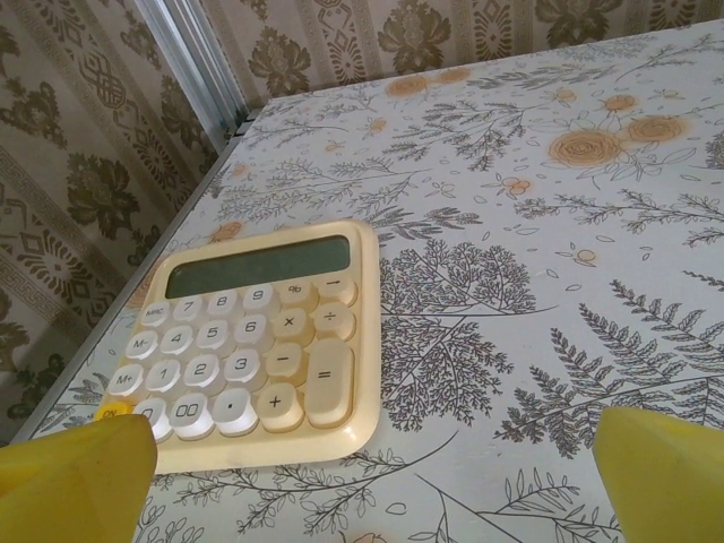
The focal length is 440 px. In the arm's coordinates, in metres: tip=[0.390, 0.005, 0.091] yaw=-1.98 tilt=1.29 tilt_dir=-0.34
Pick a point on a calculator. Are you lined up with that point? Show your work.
Calculator: at (250, 367)
Going straight down, the gripper lands at: (427, 542)
Error right in the image ~ -0.061 m
Error up in the image ~ 0.061 m
Image right, in the arm's axes = (cos(yaw), sin(yaw)) = (cos(-1.98), sin(-1.98)) = (-0.398, -0.917)
Image up, in the arm's axes = (-sin(yaw), cos(yaw)) = (0.917, -0.398)
Move = error right * image right + error up * image up = -0.061 * (-0.398, -0.917) + 0.061 * (0.917, -0.398) = (0.080, 0.032) m
Target = tip + move = (0.390, 0.005) + (0.080, 0.032) = (0.470, 0.037) m
Distance to move = sqrt(0.080**2 + 0.032**2) = 0.086 m
Lined up (within 0.02 m)? 0.086 >= 0.02, so no
